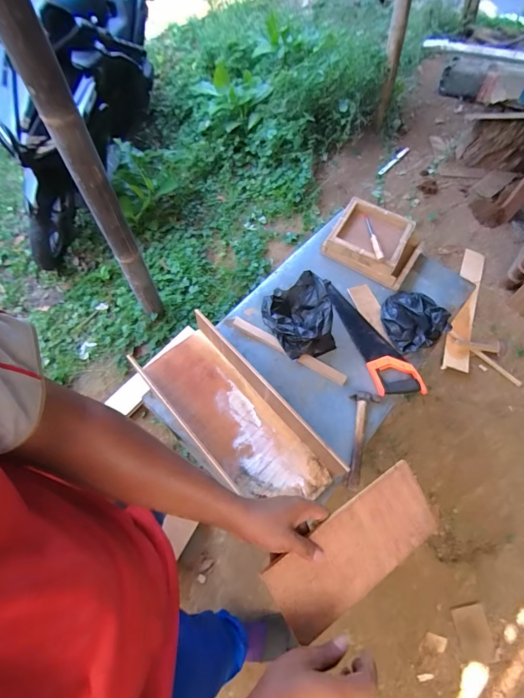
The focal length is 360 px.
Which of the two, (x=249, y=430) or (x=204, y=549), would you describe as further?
(x=204, y=549)

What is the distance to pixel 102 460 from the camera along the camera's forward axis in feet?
1.31

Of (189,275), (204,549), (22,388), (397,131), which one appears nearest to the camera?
(22,388)

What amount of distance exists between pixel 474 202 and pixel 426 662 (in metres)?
2.17

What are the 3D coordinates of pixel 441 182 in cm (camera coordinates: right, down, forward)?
(106.6, -99.1, 213.9)

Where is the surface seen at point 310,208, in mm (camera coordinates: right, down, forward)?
(267, -775, 1988)

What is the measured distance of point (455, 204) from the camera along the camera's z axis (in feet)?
6.76

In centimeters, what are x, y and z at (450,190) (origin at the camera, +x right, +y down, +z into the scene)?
(110.4, -93.3, 211.9)

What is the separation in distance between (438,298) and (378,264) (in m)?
0.23

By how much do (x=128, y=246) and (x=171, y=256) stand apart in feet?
2.12

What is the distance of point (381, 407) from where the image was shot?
0.96 meters

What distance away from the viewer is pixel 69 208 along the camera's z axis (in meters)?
1.85

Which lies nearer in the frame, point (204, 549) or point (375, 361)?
point (375, 361)

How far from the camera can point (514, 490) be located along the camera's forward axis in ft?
4.70

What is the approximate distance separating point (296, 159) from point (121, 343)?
141.1 cm

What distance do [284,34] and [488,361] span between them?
7.098 feet

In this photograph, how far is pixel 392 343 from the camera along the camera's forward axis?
103.1 cm

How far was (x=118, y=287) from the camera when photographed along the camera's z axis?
1703mm

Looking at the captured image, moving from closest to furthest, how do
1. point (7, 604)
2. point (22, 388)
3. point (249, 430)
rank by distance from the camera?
point (7, 604) < point (22, 388) < point (249, 430)

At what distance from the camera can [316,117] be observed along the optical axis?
203.0 cm

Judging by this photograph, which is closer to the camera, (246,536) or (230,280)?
(246,536)

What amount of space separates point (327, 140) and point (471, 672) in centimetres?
241.7

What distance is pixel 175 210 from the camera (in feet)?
6.48
